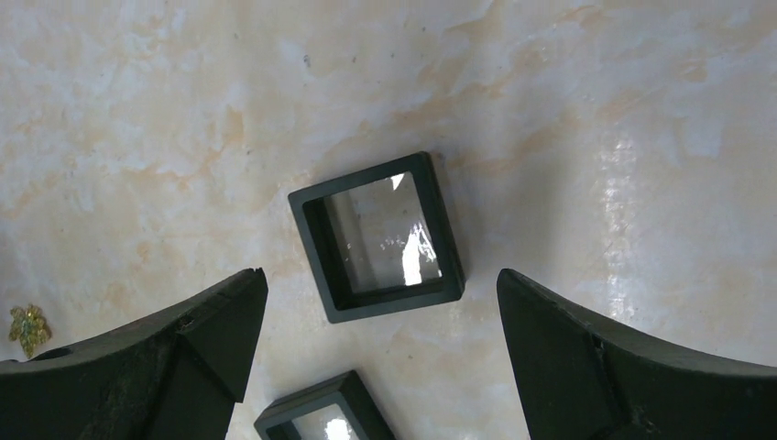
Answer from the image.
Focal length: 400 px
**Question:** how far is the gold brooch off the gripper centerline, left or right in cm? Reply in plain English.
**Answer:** 28 centimeters left or so.

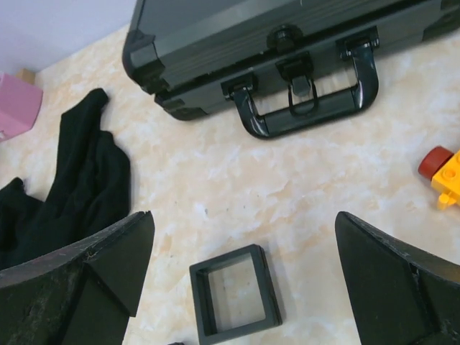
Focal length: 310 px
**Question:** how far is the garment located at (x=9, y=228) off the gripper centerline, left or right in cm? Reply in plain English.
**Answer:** 34 centimeters left or so.

